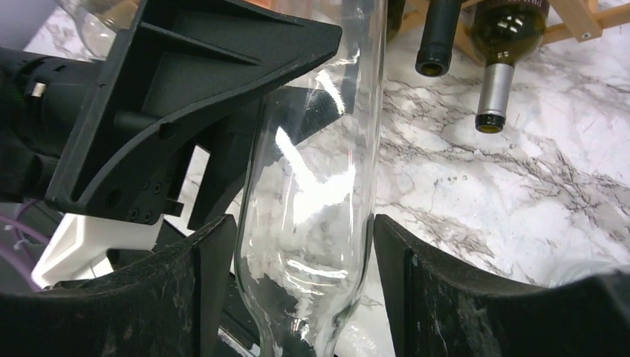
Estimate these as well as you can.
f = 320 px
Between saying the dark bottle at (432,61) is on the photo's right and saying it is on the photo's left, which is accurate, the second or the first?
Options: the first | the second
the first
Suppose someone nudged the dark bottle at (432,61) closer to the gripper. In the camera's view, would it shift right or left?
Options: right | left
left
